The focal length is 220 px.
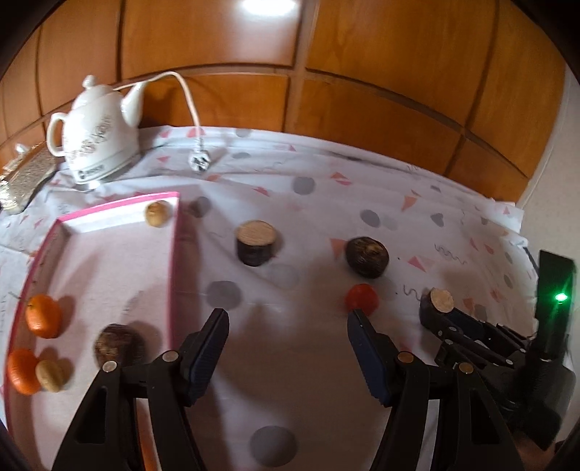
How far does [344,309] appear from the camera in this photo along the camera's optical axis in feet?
0.596

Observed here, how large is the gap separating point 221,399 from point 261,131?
1.277 ft

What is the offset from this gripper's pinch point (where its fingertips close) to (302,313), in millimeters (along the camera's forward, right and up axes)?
(43, 12, -14)

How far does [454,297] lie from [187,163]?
1.397 ft

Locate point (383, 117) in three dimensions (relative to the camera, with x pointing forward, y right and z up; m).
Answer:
(0.344, 0.184, 0.261)

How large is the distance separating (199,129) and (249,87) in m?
0.147

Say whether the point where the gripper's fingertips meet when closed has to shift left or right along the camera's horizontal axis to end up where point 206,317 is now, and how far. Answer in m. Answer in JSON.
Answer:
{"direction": "left", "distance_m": 0.061}

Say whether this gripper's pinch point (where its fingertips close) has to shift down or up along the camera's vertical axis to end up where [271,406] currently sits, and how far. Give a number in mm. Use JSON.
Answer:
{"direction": "down", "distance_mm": 66}

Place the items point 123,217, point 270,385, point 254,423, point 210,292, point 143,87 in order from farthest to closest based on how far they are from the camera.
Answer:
point 143,87, point 123,217, point 210,292, point 270,385, point 254,423

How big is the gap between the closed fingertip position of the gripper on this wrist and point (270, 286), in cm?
5.8

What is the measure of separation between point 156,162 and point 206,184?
0.519 ft

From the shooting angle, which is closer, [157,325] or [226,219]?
[157,325]

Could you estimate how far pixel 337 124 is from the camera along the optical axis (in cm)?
36.7

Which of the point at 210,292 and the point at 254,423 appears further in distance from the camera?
the point at 210,292

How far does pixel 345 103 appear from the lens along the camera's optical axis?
335mm

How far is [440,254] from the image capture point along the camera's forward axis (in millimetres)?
263

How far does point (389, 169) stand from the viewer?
0.393 meters

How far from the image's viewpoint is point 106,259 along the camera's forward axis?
0.555 feet

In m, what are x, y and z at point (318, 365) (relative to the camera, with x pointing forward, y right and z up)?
(0.146, 0.022, -0.082)

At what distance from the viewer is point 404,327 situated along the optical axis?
0.587 feet

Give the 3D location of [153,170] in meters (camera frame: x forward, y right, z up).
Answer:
(0.283, -0.208, 0.126)

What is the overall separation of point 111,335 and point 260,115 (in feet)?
1.338

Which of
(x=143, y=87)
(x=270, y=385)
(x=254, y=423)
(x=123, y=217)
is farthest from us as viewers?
(x=143, y=87)

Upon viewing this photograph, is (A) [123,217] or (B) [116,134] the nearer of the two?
(A) [123,217]

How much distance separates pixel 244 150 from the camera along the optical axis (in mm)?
361

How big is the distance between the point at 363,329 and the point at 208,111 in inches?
17.36

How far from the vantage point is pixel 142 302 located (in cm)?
15.1
